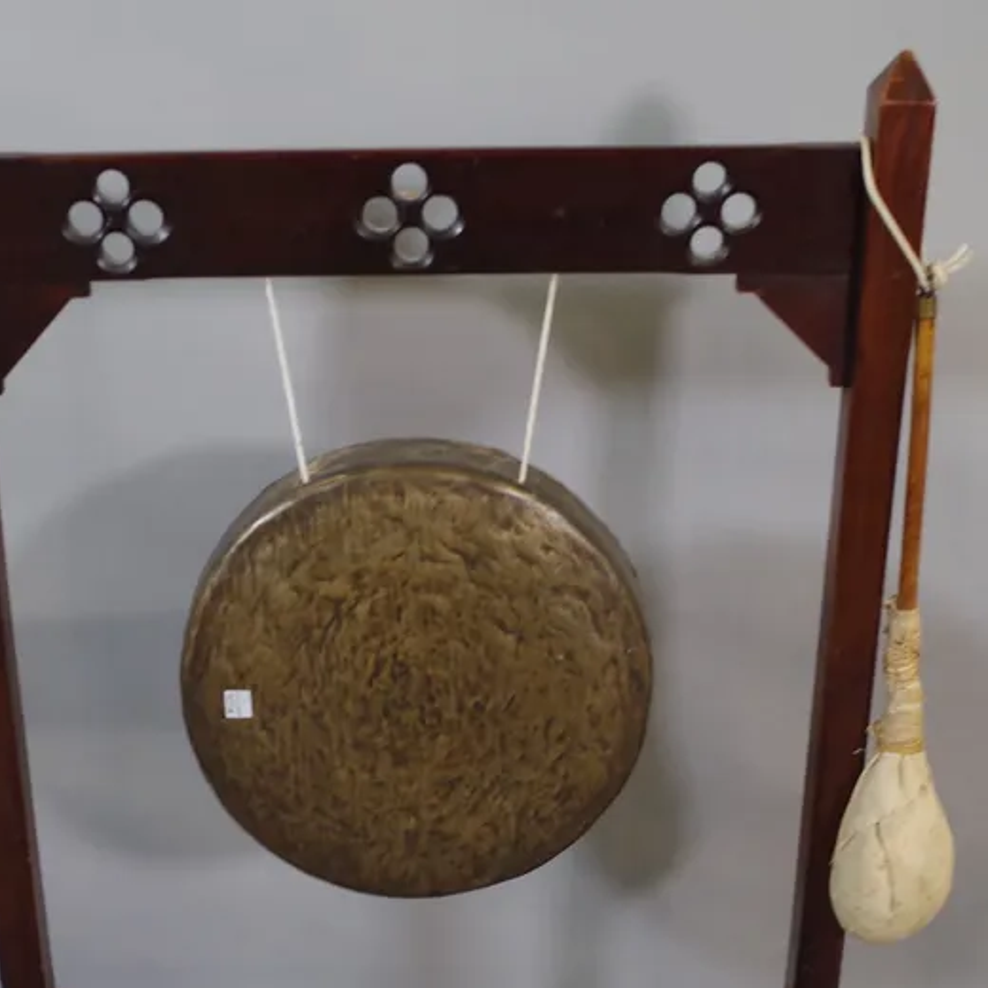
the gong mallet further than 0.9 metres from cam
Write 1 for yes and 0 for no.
1

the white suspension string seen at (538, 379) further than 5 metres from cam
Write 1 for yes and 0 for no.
0

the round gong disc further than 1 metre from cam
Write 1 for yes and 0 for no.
1

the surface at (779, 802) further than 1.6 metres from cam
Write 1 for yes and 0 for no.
1

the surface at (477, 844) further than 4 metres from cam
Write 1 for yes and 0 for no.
0

